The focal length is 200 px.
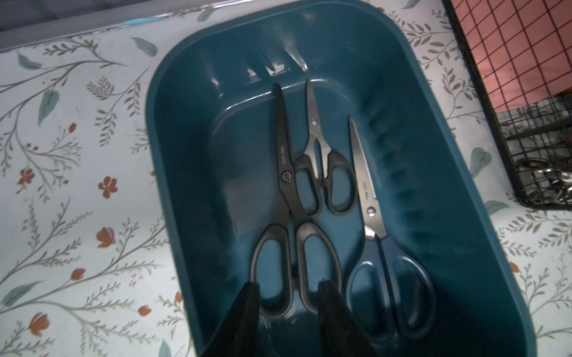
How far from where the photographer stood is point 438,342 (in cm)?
14.4

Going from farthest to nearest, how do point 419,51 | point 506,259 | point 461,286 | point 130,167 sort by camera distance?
point 419,51 > point 130,167 > point 461,286 > point 506,259

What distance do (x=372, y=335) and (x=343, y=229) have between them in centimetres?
7.5

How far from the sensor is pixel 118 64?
18.7 cm

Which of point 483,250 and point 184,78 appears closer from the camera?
point 483,250

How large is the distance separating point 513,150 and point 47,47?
1.425ft

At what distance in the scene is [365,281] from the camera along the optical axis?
0.523 feet

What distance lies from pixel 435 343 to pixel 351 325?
0.14 m

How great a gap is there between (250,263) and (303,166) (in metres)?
0.08

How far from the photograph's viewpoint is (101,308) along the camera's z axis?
15.7 centimetres

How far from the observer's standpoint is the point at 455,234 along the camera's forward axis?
0.407 feet

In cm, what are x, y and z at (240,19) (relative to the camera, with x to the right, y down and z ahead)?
(-2.8, -9.3, 12.6)

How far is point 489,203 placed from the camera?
0.17m

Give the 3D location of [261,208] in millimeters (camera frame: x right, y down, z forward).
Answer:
(-20, 24, 168)

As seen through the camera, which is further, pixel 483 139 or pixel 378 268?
pixel 483 139

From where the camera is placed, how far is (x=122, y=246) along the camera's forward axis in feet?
0.54

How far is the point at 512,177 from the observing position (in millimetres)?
175
